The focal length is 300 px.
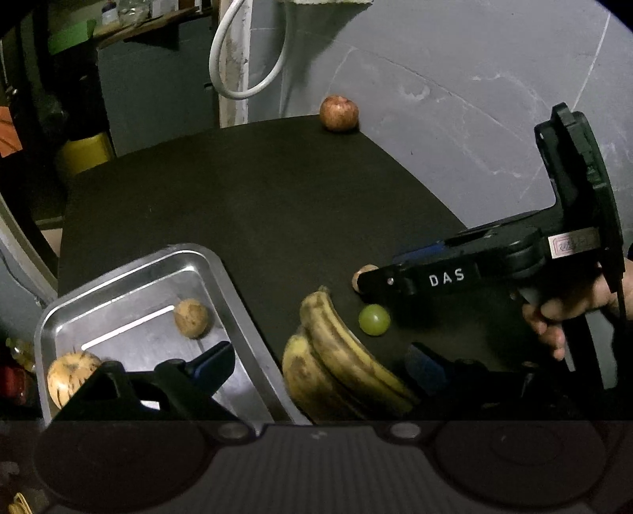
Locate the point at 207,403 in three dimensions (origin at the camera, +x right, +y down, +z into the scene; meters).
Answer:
(-0.032, 0.037, 0.073)

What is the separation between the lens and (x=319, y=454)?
0.165ft

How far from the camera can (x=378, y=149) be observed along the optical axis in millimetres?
439

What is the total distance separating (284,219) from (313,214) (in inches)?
1.30

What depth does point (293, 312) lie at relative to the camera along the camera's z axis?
247mm

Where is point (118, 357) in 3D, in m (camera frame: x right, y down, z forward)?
(-0.168, 0.069, 0.194)

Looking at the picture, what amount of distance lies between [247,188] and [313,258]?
128 millimetres

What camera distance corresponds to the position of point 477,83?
0.253 m

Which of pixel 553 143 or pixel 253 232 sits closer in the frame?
pixel 553 143

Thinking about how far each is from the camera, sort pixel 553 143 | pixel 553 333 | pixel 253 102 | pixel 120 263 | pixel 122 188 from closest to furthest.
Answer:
pixel 553 143 → pixel 553 333 → pixel 120 263 → pixel 122 188 → pixel 253 102

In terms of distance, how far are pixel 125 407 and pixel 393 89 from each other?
1.532 feet

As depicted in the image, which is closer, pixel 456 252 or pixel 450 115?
pixel 456 252

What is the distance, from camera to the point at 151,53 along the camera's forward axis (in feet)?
2.068

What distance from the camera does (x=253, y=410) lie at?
0.192m

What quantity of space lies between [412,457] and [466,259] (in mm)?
128

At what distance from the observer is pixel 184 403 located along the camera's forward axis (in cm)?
7.1

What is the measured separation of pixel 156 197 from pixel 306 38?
1.542ft

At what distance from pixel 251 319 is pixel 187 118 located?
101.6cm

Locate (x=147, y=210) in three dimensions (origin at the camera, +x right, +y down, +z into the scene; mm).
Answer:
(-200, -74, 293)

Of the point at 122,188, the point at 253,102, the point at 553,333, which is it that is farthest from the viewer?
the point at 253,102

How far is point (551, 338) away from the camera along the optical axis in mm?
148

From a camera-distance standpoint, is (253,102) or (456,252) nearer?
(456,252)

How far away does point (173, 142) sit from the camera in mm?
383
